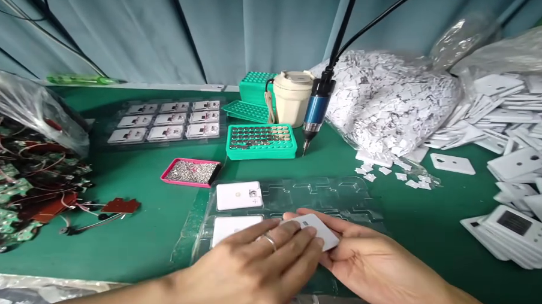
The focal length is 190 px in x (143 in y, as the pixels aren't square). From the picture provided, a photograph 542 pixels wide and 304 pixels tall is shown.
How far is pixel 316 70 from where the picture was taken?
468 mm

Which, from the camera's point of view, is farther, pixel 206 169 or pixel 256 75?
pixel 256 75

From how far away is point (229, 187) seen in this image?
30.6 centimetres

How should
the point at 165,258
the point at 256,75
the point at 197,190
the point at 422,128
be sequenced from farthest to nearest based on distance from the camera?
the point at 256,75 > the point at 422,128 > the point at 197,190 > the point at 165,258

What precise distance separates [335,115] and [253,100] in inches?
9.11

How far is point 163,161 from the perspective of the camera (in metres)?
0.379

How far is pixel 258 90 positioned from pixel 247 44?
0.179 meters

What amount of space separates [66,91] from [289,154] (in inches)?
30.34

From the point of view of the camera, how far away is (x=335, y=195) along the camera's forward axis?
1.051ft

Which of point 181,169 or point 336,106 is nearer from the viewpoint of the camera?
point 181,169

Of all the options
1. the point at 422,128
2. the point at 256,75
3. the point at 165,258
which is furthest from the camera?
the point at 256,75

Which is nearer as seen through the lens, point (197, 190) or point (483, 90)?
point (197, 190)

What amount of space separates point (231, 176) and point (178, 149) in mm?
145

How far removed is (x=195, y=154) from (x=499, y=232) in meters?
0.498

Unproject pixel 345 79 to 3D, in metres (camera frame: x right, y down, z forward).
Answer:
(0.153, -0.197, 0.396)

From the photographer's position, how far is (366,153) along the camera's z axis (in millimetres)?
385

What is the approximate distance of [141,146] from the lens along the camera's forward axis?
40.2 centimetres

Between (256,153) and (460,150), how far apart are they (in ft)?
1.458

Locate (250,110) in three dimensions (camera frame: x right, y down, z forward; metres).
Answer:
(-0.054, -0.146, 0.505)

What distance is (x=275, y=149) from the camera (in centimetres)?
35.9

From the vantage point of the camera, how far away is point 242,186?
30.7 centimetres

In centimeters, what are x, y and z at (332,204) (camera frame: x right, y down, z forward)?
(10.0, 11.4, 30.2)

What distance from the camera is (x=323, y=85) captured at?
0.260 metres
